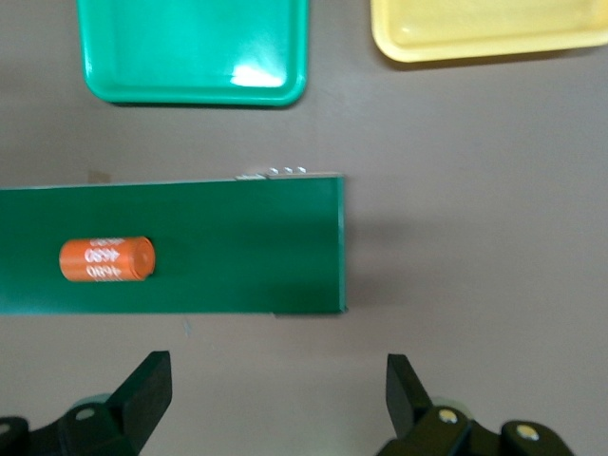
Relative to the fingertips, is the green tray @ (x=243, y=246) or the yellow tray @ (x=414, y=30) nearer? The green tray.
